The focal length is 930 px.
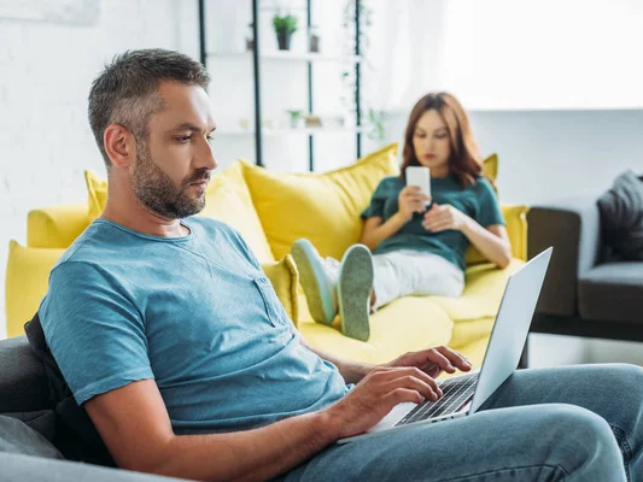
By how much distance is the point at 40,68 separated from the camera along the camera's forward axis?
126 inches

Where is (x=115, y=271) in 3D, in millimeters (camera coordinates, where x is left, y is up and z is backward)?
(296, -44, -1329)

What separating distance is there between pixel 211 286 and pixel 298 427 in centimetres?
30

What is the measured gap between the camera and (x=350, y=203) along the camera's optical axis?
322 centimetres

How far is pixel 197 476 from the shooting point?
4.04ft

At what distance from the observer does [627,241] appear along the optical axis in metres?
3.68

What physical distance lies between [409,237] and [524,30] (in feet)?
7.16

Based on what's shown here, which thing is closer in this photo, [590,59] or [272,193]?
[272,193]

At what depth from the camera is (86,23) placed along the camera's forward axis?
133 inches

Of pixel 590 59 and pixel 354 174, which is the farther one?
pixel 590 59

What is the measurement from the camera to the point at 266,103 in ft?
15.1

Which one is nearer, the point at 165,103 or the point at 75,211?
the point at 165,103

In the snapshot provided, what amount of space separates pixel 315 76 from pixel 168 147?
3593mm

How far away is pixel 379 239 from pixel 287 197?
354 mm

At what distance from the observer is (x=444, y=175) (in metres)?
3.26

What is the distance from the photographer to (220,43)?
4274 millimetres

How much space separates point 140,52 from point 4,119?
5.76ft

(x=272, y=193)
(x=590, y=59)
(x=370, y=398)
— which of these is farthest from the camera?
(x=590, y=59)

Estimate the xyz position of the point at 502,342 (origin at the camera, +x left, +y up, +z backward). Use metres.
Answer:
(-0.27, -0.15, -1.37)

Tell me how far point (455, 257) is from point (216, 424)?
71.9 inches

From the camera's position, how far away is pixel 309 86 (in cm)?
479

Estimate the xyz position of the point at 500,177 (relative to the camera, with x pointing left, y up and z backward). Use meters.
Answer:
(-0.98, 0.35, -5.09)

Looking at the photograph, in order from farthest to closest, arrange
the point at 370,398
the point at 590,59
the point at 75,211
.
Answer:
the point at 590,59, the point at 75,211, the point at 370,398
